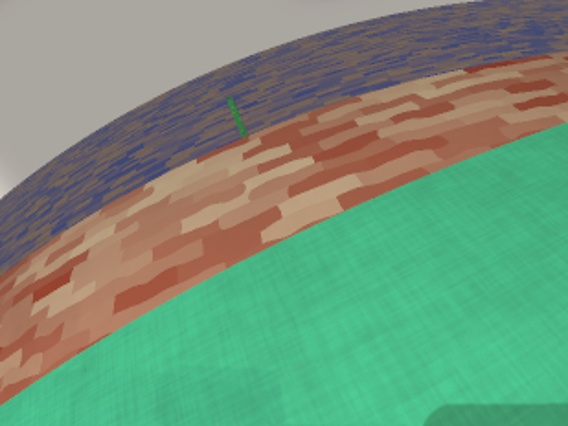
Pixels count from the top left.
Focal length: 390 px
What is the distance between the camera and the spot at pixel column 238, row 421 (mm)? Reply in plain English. The distance from the camera to the spot at pixel column 238, row 421 is 159 millimetres.
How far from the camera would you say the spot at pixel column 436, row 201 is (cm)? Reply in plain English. From the viewpoint of this photo, the spot at pixel column 436, row 201 is 22.2 centimetres away.
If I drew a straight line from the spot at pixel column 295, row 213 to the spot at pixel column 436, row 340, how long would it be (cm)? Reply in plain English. The segment joining the spot at pixel column 295, row 213 and the spot at pixel column 436, row 340 has a length of 13.3 centimetres.
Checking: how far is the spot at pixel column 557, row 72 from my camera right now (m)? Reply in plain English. From where the picture was taken, the spot at pixel column 557, row 72 is about 0.323 metres away.
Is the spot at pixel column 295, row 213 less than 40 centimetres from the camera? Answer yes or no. Yes
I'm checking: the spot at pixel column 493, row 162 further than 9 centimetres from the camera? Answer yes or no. Yes
